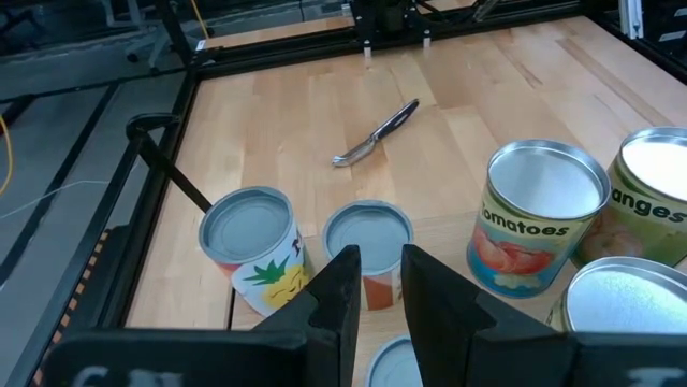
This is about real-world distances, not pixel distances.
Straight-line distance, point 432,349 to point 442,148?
38.9 cm
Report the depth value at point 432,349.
7.7 cm
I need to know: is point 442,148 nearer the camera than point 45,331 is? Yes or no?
No
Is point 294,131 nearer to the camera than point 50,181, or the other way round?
Point 294,131
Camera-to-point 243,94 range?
60.5 cm
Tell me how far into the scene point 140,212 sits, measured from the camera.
41.4 cm
